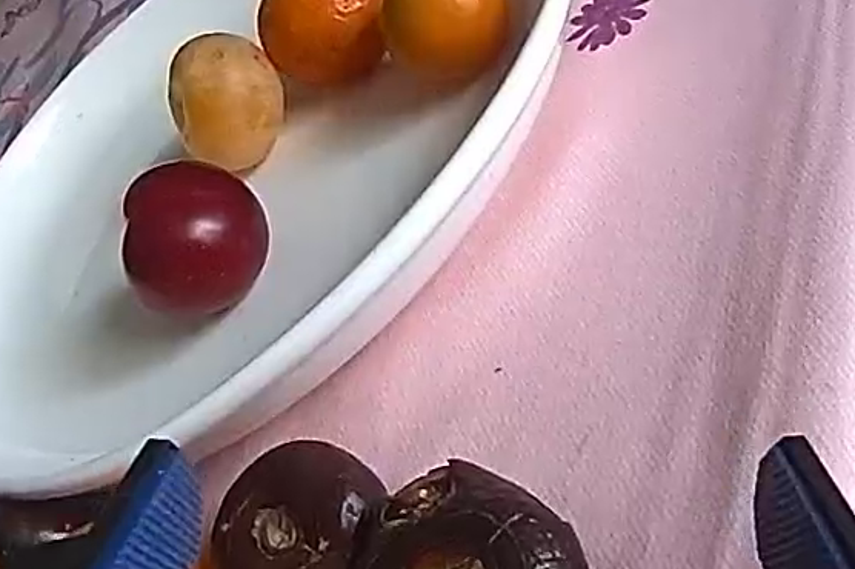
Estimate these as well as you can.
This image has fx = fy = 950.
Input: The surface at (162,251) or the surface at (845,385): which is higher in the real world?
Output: the surface at (162,251)
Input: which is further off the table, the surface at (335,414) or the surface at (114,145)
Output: the surface at (114,145)
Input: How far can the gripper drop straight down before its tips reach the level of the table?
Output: 4.1 centimetres
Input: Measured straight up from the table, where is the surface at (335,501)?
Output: 1.9 centimetres
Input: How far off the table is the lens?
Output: 14.0 centimetres
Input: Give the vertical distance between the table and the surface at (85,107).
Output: 3.6 centimetres
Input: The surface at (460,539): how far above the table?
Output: 2.1 centimetres
